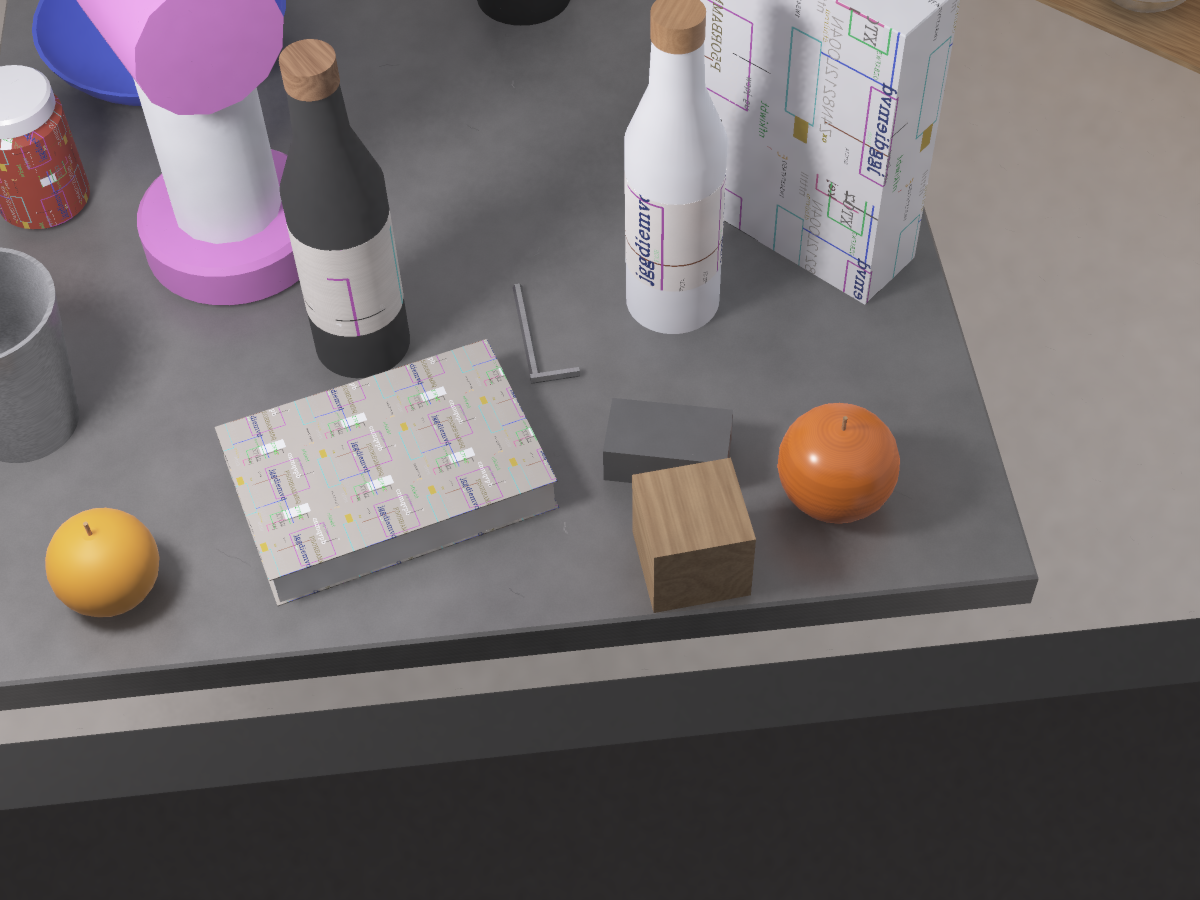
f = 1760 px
How far away from the viewer does the bottle at (339, 223) sit? A rough figure will do. 99 centimetres.
What's the camera's distance to the cube at (693, 535)? A rough figure will do. 95 centimetres.
How far is the book at (385, 470) from me, looking through this camera? A rough figure will do. 102 centimetres.
the point at (405, 159) further from lens than the point at (861, 33) Yes.
need distance the book at (385, 470) to the bottle at (339, 223)
A rough figure will do. 14 centimetres.
From this vantage point, how far off is the hex key at (531, 347)? A rough figure will do. 110 centimetres.
What distance is the point at (930, 175) from the camera at? A rough figure will do. 232 centimetres.
